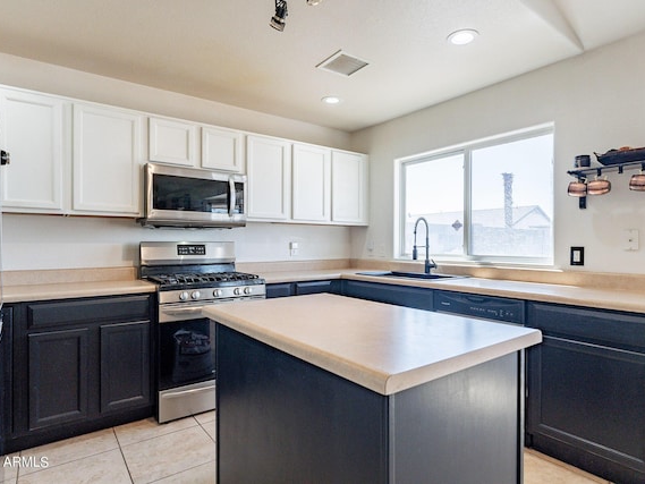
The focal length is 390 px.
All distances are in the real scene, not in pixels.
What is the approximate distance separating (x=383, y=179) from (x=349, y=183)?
36cm

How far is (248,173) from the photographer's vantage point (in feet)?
11.0

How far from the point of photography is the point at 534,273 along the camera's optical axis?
8.98 ft

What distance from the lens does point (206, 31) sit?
2.30 metres

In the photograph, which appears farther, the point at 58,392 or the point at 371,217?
the point at 371,217

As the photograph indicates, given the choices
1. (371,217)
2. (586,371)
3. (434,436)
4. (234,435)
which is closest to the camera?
(434,436)

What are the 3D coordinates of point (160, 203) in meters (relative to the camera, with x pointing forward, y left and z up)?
(2.84, 1.18, 0.28)

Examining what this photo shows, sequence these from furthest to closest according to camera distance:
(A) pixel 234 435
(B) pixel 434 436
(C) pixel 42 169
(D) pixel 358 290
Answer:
(D) pixel 358 290 → (C) pixel 42 169 → (A) pixel 234 435 → (B) pixel 434 436

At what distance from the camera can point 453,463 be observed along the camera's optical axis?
105cm

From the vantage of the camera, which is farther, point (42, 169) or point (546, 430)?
point (42, 169)

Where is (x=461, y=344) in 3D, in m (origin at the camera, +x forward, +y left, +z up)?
(1.09, -0.40, -0.29)

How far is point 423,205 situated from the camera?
3.79 m

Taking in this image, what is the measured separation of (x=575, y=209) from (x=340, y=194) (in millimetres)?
2085

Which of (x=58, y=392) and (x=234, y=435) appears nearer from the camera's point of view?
(x=234, y=435)

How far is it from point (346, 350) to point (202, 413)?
213 cm

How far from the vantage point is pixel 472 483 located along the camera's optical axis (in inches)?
43.7

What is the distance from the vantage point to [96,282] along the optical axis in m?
2.80

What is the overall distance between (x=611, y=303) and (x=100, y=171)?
3.16m

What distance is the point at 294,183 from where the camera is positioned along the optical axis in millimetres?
3625

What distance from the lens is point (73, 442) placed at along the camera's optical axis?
2340 mm

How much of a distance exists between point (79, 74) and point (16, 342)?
194cm

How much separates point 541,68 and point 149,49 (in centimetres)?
270

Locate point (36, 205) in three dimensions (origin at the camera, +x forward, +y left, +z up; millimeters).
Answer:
(2489, 1811, 230)
